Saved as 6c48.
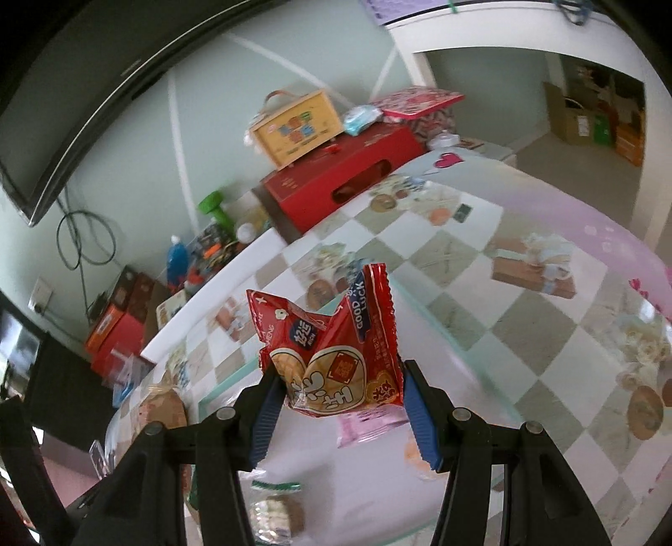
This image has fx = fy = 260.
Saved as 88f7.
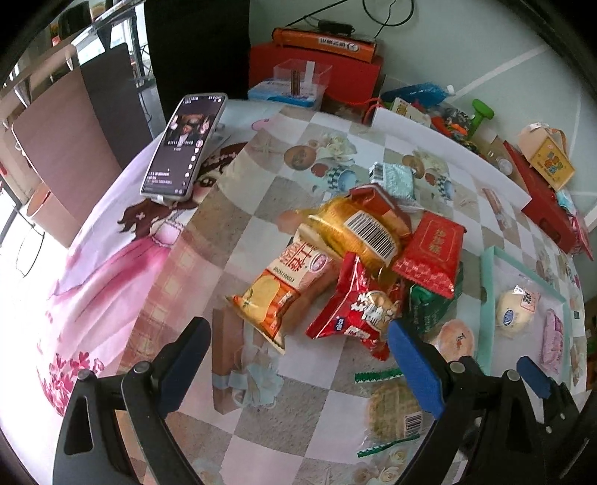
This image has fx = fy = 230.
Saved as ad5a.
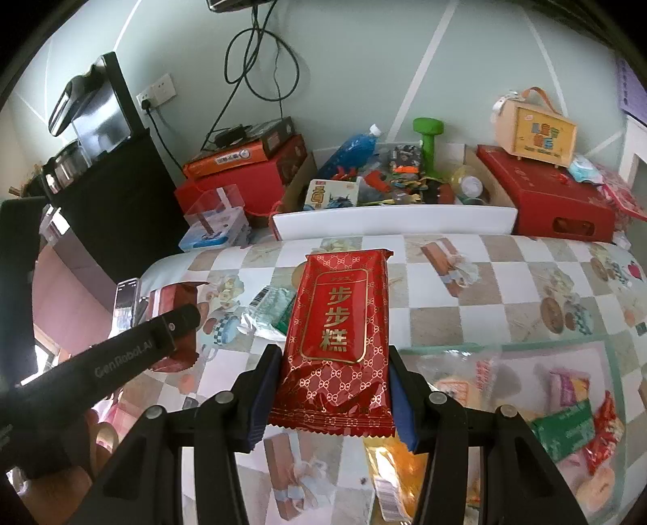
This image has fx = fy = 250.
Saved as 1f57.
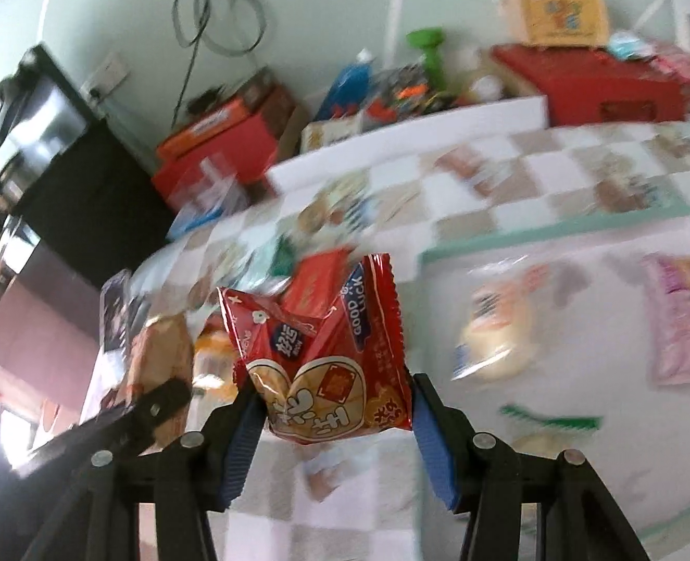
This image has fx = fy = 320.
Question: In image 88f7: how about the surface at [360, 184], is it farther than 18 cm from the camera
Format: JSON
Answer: {"result": true}

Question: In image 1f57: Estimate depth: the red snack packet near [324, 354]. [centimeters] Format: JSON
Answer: {"result_cm": 9.7}

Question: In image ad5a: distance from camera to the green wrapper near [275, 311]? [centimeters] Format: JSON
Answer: {"result_cm": 27.5}

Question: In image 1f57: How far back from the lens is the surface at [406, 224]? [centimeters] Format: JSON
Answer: {"result_cm": 31.5}

